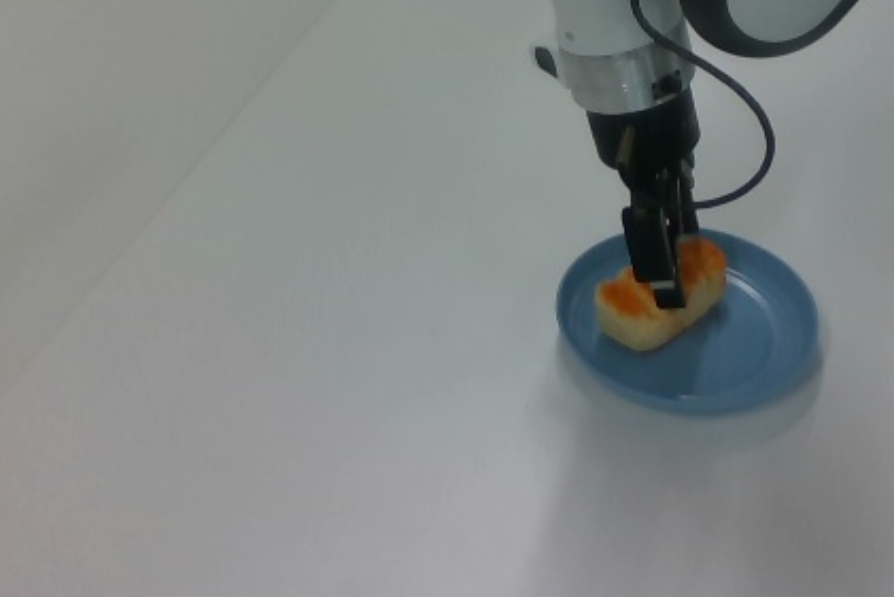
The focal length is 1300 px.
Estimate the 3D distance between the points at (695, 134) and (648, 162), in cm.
4.1
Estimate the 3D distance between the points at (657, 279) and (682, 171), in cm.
8.9
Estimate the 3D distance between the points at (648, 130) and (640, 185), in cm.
4.6
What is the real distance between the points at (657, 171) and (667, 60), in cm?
8.6
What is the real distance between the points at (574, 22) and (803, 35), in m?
0.158
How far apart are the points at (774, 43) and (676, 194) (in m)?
0.198
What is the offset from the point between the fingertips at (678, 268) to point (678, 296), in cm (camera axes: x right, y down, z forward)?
-1.0, 1.6, -4.8
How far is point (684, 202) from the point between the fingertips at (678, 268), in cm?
5.3
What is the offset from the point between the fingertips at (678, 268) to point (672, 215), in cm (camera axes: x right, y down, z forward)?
-1.8, -4.4, -6.7
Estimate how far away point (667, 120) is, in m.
0.880
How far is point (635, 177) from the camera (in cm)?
90.3
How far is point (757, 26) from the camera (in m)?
0.737
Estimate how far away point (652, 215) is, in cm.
88.3
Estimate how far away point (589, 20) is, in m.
0.838
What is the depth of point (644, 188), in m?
0.906
